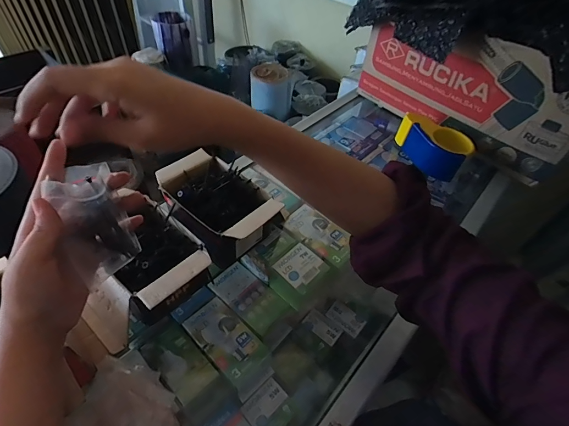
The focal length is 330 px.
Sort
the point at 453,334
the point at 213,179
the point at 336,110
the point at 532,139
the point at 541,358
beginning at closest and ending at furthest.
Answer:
the point at 541,358
the point at 453,334
the point at 213,179
the point at 532,139
the point at 336,110

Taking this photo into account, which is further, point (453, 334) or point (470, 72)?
point (470, 72)

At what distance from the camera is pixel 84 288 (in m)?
0.271

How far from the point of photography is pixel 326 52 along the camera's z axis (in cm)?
129.9

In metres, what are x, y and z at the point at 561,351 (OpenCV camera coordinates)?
(0.193, 0.097, 0.231)

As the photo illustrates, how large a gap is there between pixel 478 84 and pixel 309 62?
2.803 ft

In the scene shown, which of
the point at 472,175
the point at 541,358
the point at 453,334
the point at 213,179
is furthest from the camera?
the point at 472,175

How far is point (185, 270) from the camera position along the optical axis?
35.1cm

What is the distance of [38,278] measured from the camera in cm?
24.0

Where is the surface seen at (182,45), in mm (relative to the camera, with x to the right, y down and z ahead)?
(-392, -647, 1287)

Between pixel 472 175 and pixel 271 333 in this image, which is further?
pixel 472 175

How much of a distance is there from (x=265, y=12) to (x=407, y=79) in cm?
100.7

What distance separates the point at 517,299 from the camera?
0.803 ft

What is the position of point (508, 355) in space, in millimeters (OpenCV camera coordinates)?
(159, 101, 235)

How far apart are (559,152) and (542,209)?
1.633ft

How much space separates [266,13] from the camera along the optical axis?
1428 mm

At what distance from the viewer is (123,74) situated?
213 mm

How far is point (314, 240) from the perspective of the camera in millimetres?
498

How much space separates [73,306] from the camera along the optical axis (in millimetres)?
264

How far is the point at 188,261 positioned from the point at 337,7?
1.103 m

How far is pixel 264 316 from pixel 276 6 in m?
1.328

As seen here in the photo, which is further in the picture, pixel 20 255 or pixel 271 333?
pixel 271 333

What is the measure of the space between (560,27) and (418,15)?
0.203m
